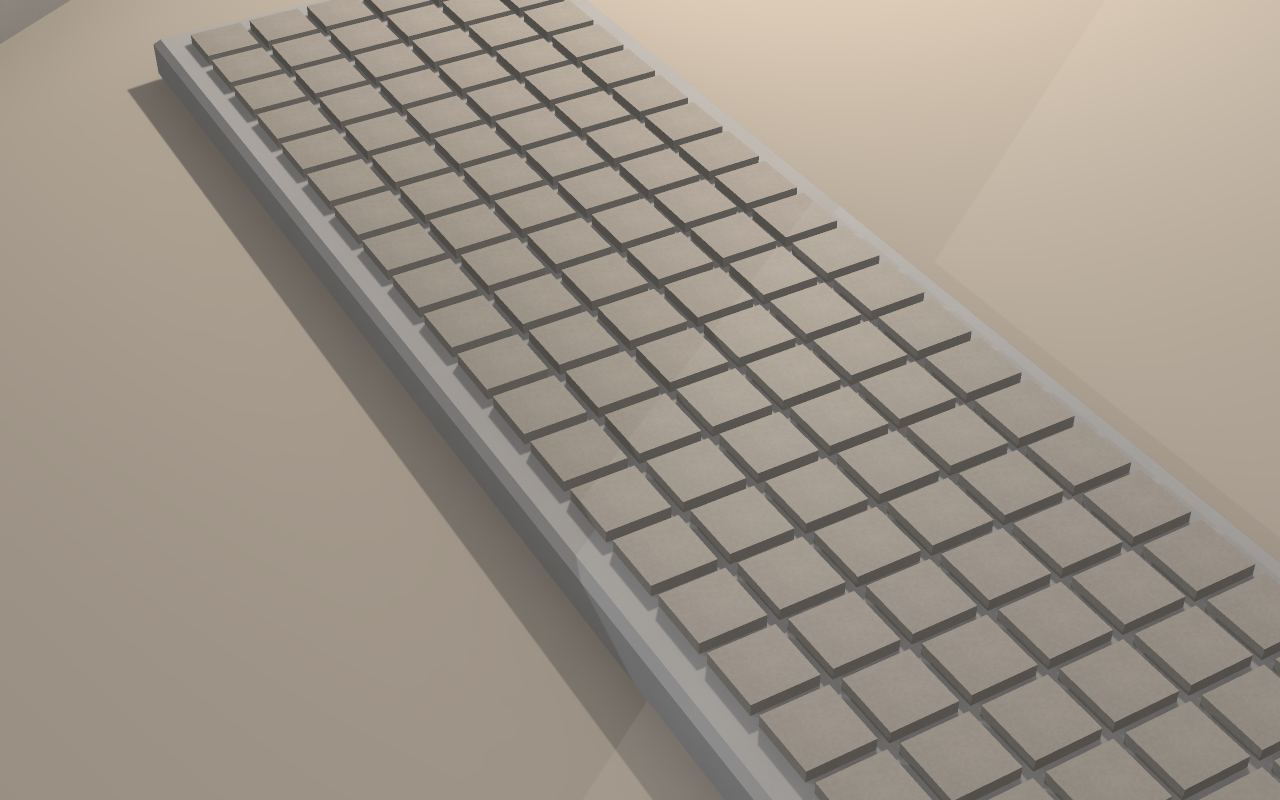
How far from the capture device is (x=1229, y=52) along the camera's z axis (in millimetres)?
604

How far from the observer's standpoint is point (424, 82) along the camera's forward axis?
21.91 inches

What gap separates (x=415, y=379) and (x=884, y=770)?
16.2cm

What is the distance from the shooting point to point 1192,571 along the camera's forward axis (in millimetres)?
390

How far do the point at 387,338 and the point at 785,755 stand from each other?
163 mm

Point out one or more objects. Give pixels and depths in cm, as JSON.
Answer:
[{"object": "keyboard", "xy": [747, 420], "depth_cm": 43.3}]

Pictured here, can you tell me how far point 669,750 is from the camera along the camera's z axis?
37.5cm

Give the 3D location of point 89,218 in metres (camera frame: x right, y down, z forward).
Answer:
(-0.154, -0.051, 0.531)

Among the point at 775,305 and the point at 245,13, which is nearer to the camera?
the point at 775,305

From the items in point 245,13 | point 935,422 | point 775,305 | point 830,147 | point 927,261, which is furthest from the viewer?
point 245,13

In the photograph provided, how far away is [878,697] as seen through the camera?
1.191 feet

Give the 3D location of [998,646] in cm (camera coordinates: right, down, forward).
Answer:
(7.0, 4.8, 37.3)

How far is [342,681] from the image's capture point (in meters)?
0.391

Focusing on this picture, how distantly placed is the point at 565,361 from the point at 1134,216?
179 mm

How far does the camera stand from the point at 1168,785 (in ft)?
1.144

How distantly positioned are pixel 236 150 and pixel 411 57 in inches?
2.52

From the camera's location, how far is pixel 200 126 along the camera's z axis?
567 millimetres

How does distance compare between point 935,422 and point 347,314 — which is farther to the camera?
point 347,314
